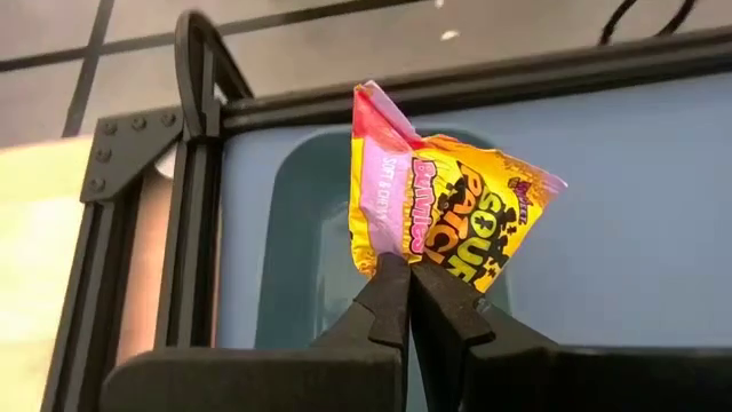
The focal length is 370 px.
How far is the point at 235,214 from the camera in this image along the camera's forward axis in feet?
0.71

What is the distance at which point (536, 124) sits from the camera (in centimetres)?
22.5

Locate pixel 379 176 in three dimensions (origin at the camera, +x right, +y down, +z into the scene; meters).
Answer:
(0.003, -0.009, 0.107)

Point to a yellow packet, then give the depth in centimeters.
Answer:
(452,206), 10.7 centimeters

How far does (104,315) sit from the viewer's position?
0.20 m

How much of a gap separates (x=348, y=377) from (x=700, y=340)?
214 mm

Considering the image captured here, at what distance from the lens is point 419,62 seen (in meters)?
1.32

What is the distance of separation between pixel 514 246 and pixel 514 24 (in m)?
1.49

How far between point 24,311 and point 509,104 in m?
0.32

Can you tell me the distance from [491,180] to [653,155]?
0.16m

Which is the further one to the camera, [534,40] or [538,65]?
[534,40]

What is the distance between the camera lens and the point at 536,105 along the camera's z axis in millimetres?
230

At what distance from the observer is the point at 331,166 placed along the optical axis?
178 mm

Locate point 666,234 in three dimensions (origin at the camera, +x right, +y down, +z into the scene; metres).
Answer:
(0.156, 0.013, 0.192)

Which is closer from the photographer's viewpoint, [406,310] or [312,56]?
[406,310]

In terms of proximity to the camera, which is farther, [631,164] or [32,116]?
[32,116]

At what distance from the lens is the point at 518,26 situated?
4.390ft

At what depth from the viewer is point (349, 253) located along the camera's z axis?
19.8 centimetres
